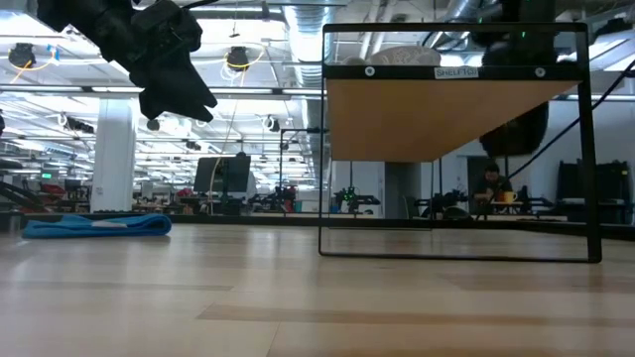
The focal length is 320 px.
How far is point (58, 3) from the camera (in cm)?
36.4
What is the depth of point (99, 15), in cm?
36.5
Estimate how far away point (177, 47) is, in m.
0.36
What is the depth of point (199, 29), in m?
0.42
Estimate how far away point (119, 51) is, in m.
0.37
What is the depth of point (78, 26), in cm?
37.2
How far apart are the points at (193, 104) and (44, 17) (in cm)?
17.9
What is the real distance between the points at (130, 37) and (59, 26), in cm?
14.8
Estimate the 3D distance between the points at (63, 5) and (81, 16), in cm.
2.3
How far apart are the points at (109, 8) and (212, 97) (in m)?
0.15
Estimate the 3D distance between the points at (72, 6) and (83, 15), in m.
0.01
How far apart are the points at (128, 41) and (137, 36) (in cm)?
7.2
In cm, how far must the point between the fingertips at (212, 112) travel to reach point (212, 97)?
2.4
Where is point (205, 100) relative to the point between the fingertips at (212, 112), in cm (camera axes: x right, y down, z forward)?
0.0, -0.9, -2.4
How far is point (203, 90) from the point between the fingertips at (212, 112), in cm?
3.3
